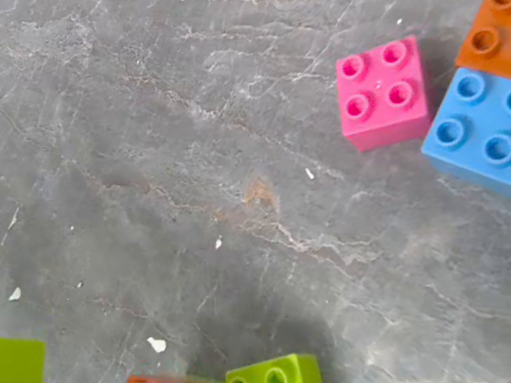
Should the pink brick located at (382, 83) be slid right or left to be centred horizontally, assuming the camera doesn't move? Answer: Left
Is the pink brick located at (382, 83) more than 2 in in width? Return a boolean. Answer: False
